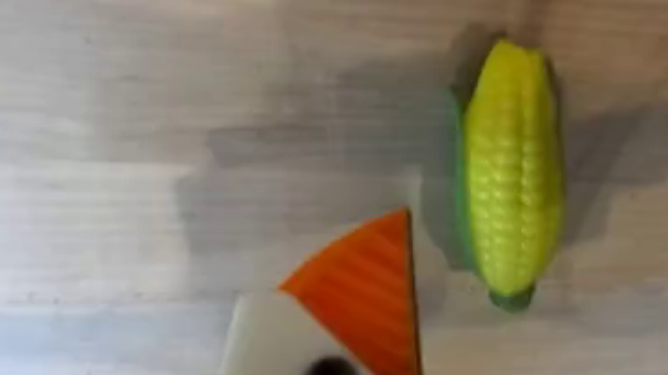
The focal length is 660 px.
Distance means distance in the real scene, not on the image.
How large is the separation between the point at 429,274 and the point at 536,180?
2.27 inches

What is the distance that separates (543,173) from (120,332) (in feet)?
0.472

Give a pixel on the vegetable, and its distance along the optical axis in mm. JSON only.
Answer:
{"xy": [509, 171], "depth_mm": 199}

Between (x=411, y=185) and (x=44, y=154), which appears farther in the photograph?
(x=411, y=185)

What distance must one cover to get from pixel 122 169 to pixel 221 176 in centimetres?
2.8

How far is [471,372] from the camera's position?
25.8cm

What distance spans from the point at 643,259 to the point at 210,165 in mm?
175

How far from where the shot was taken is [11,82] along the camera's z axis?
18.7 centimetres

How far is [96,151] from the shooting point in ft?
0.647

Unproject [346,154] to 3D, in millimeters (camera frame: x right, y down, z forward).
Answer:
(4, -10, 213)

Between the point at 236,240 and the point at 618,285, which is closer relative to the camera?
the point at 236,240

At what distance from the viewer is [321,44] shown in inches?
7.83

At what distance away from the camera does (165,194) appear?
8.10 inches

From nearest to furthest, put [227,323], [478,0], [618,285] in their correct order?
[478,0] → [227,323] → [618,285]

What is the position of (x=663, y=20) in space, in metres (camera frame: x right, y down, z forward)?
(0.114, -0.058, 0.219)

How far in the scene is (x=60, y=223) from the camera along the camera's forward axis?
0.203 m

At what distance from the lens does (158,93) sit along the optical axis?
0.195 metres

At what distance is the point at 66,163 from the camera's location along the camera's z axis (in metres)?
0.197
